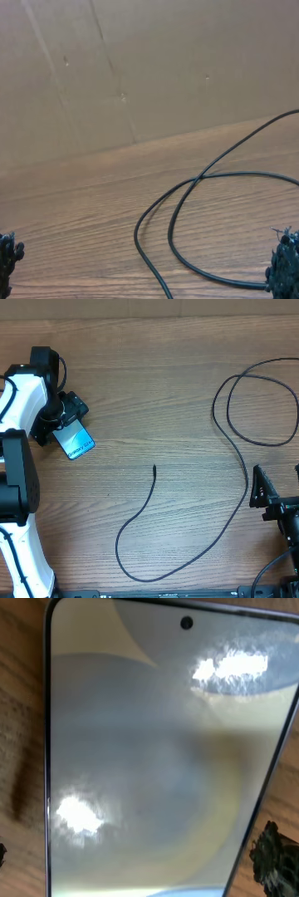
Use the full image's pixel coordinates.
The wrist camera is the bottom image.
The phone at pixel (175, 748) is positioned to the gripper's right.
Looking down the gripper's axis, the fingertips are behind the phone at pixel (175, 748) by 1.0 cm.
